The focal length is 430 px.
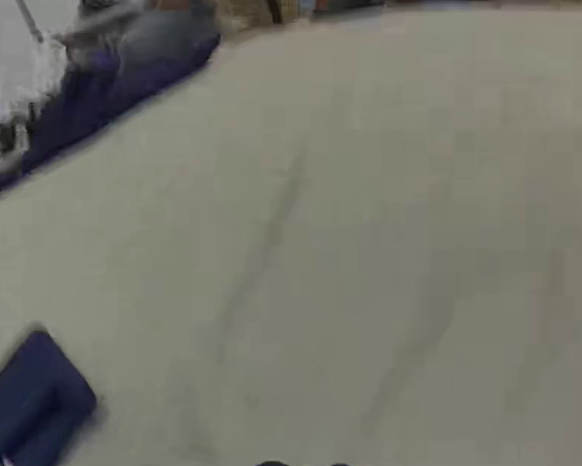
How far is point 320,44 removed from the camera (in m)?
0.61

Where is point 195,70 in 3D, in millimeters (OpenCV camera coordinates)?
(-164, -285, 702)

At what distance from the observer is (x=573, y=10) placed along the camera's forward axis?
55.0 cm

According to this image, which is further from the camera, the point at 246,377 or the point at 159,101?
the point at 159,101

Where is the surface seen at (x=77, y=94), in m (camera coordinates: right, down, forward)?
(-0.342, -0.237, 0.626)

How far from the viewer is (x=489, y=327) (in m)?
0.17

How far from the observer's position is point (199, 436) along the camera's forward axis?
17.5cm

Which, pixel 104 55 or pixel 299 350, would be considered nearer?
pixel 299 350

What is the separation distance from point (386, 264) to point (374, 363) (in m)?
0.06

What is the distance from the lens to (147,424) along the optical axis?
17.2 centimetres

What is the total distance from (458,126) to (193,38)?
3.576 feet

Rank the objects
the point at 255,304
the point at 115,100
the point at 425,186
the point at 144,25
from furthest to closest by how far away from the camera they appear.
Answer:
1. the point at 144,25
2. the point at 115,100
3. the point at 425,186
4. the point at 255,304

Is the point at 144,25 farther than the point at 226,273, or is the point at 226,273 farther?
the point at 144,25

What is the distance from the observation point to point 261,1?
163.0cm

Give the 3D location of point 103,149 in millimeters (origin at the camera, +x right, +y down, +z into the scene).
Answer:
(-258, -124, 557)

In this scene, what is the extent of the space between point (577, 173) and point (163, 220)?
0.973ft

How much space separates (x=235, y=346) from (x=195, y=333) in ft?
0.09

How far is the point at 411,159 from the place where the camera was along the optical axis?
28.8 centimetres

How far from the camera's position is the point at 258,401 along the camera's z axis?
0.18 meters

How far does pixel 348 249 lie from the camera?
0.768 ft

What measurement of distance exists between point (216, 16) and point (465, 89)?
1219mm

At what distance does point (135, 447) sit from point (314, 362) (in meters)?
0.09

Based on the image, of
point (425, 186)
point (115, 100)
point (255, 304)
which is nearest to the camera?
point (255, 304)
